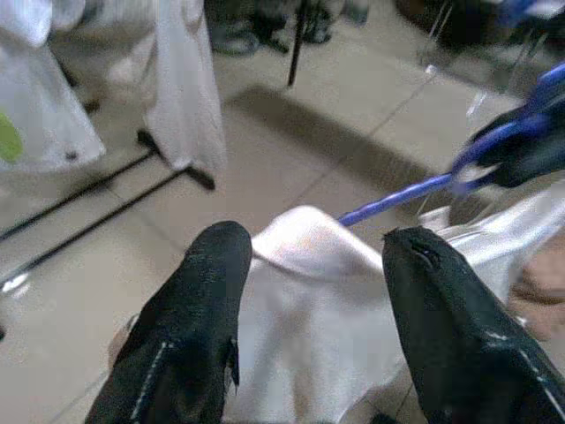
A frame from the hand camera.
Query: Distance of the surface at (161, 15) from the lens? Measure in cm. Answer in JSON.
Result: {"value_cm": 78.5}
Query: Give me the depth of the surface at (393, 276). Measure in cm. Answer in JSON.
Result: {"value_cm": 9.0}
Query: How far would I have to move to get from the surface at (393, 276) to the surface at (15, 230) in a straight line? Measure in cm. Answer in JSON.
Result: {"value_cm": 111.9}
